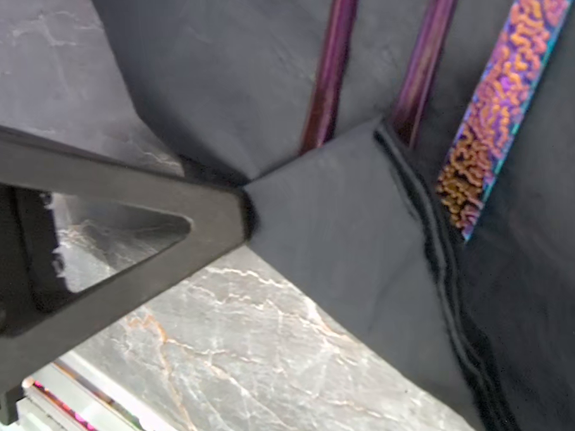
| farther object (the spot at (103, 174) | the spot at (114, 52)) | the spot at (114, 52) |
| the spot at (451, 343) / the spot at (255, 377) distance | 87 millimeters |
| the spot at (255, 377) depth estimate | 165 millimeters |
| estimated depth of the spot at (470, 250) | 98 millimeters |
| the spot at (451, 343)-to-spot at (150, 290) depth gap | 33 millimeters |
